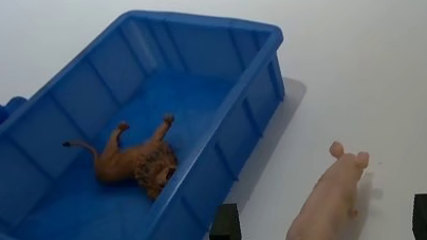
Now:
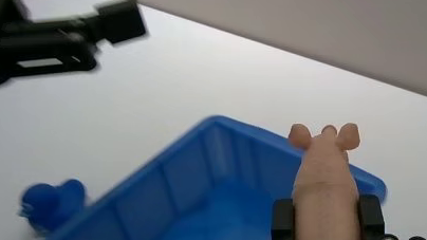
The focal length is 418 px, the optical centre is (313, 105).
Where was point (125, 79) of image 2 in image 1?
[48, 14]
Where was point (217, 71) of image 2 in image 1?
out of view
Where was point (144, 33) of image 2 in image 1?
out of view
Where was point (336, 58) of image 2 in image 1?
out of view
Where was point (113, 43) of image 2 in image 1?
out of view
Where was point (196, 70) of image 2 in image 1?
out of view
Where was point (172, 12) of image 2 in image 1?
out of view
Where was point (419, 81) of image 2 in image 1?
out of view
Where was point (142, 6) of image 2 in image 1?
out of view
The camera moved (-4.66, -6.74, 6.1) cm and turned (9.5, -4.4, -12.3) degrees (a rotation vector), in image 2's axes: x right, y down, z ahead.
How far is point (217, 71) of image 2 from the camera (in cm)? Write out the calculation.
In image 1: out of view, so can't triangulate
Depth ~ 58.9 cm
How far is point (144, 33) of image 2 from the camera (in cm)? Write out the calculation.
In image 1: out of view, so can't triangulate
Depth ~ 20.0 cm
